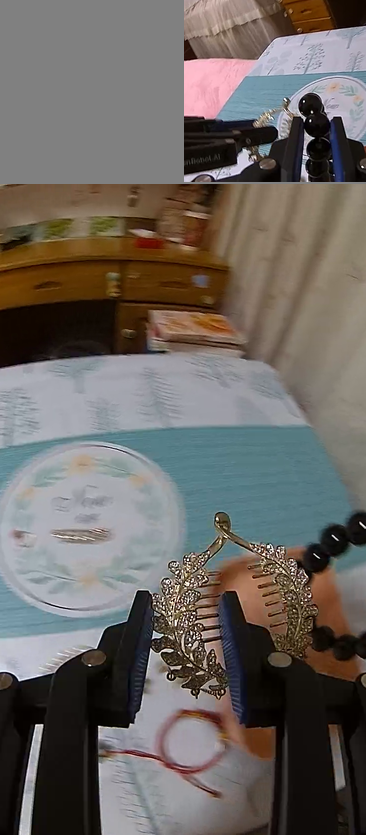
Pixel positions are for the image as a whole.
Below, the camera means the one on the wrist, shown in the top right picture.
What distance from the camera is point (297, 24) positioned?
1.470 metres

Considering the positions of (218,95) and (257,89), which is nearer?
(257,89)

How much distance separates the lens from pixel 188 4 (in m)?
2.121

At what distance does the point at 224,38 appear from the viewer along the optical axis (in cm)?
191.8

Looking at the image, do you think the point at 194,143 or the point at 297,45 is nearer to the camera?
the point at 194,143

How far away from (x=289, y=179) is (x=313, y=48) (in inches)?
21.56

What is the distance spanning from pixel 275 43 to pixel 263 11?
831mm

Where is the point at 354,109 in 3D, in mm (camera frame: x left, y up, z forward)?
(-148, -36, 376)

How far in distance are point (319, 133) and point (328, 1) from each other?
1263 millimetres

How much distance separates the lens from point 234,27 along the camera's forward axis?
1.747 m

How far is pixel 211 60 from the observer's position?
4.360 ft

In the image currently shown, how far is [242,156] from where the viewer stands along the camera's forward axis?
440mm

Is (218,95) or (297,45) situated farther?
(218,95)

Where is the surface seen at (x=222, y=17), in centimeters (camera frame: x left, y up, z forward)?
(48.1, 62.0, 173.9)

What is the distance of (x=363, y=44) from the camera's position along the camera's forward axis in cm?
49.1

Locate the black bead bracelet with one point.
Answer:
[317,151]

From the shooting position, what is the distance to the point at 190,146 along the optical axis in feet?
0.447

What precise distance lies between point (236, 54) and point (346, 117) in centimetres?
170.5
